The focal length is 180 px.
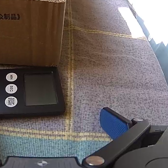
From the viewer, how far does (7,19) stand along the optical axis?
0.131 meters

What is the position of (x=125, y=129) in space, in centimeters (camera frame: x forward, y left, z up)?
(10.6, -2.6, -2.8)

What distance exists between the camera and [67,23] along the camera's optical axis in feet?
0.817

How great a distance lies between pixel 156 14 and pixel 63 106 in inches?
31.29

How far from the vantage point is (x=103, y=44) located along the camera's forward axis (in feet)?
0.767

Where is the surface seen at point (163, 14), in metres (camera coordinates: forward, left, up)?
(0.719, -0.375, 0.293)

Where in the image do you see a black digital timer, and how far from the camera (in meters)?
(25, 93), 0.153 meters

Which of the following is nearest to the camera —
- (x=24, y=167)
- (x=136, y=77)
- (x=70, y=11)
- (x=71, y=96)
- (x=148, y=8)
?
(x=24, y=167)

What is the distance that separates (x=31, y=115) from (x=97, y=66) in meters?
0.096

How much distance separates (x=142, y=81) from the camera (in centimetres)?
20.3

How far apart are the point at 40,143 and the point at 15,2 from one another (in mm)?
113

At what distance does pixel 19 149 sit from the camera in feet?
0.419

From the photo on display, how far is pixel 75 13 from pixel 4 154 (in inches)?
9.08

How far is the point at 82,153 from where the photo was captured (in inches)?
5.42

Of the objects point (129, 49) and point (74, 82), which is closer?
point (74, 82)

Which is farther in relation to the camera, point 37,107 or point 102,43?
point 102,43

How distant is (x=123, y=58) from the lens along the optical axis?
0.222m

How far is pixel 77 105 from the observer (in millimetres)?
166
